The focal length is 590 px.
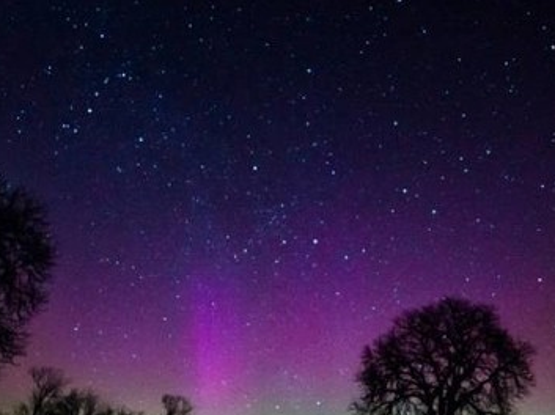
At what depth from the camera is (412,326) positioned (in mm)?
30540

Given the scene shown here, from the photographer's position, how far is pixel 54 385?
77550 mm

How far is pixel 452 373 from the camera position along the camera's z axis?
2856cm

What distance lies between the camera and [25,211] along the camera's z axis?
21720mm

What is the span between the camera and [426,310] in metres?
31.0

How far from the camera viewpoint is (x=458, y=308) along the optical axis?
99.6 feet
